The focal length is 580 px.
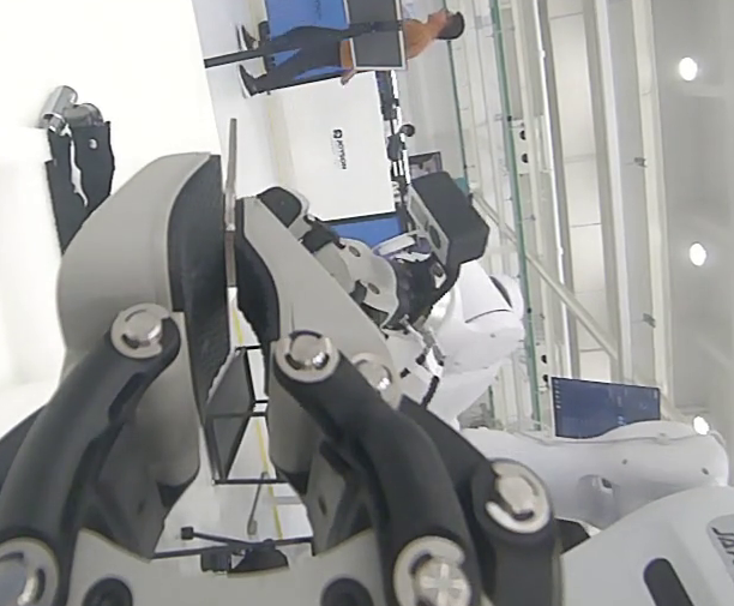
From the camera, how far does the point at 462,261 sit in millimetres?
429

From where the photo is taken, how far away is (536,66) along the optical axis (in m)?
5.637

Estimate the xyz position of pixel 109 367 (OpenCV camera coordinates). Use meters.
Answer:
(-0.038, 0.011, 0.084)

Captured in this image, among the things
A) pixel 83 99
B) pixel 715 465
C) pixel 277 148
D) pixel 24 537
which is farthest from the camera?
pixel 277 148

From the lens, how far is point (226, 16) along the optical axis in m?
3.597

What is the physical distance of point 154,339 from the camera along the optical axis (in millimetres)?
88

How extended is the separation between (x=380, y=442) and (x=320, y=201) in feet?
15.824

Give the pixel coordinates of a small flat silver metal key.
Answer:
[234,153]

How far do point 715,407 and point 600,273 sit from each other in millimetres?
1446

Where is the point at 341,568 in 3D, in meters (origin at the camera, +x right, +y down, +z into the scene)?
(-0.003, 0.029, 0.069)

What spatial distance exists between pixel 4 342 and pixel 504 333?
0.418 meters

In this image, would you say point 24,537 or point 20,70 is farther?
point 20,70

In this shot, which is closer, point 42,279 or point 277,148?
point 42,279

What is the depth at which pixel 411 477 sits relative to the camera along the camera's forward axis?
3.07 inches

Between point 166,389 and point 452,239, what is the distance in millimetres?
335

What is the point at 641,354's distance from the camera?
19.643 feet

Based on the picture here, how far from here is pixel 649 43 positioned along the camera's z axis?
4976 mm

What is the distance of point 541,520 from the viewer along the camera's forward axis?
8.3 cm
